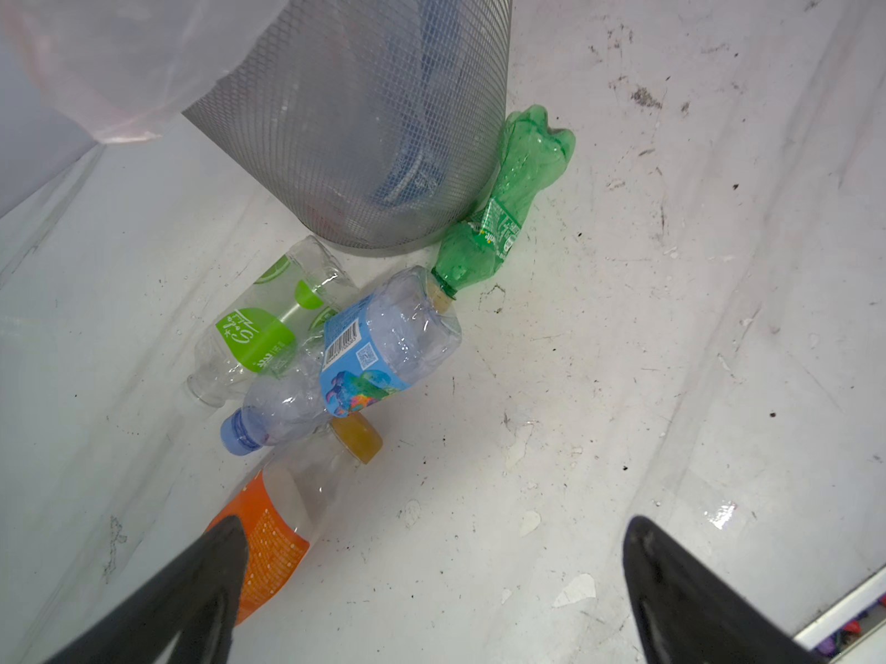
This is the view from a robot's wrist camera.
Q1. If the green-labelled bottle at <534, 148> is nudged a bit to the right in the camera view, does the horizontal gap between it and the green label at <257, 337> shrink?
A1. no

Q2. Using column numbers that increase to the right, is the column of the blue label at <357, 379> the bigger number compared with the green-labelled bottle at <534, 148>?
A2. no

